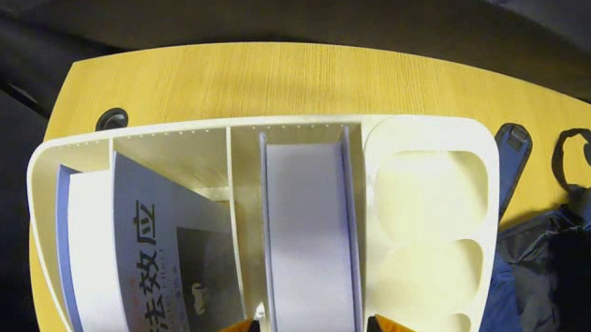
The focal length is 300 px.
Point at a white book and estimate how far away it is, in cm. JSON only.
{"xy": [314, 284], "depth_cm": 12.1}
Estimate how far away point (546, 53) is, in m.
0.305
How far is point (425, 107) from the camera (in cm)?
37.6
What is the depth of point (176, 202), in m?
0.160
